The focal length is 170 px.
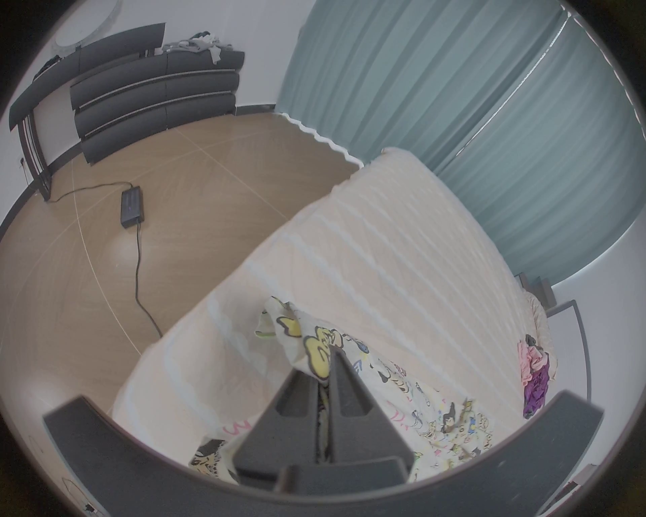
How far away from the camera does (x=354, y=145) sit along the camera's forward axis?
4.580 feet

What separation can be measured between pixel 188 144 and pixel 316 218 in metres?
1.15

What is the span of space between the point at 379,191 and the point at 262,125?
4.670ft

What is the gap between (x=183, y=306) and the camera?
1.542 feet

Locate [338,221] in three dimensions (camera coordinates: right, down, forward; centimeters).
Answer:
(3.0, -7.0, 32.2)

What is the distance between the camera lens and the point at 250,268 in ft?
0.70

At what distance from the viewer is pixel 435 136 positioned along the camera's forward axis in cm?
97.7

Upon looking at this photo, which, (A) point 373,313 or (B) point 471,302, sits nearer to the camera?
(A) point 373,313

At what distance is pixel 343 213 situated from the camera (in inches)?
13.36

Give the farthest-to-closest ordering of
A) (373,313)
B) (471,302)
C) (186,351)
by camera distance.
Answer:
1. (471,302)
2. (373,313)
3. (186,351)

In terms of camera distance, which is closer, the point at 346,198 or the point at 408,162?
the point at 346,198

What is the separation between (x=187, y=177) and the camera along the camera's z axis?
0.69m

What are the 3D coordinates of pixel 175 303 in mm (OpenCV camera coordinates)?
(-486, 146, 461)

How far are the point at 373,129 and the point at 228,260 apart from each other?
57.46 inches

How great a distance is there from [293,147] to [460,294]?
1398mm

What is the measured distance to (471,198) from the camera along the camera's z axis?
1.08m

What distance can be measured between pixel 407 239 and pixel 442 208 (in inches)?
16.88

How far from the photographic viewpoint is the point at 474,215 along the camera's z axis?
1.14 m

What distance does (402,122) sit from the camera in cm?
104.9

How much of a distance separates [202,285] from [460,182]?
1719 millimetres

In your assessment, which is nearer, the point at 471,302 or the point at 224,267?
the point at 471,302

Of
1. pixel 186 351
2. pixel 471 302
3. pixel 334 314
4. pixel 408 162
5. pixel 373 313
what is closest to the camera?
pixel 186 351

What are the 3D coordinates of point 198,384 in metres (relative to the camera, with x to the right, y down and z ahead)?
(-0.124, 0.125, 0.127)
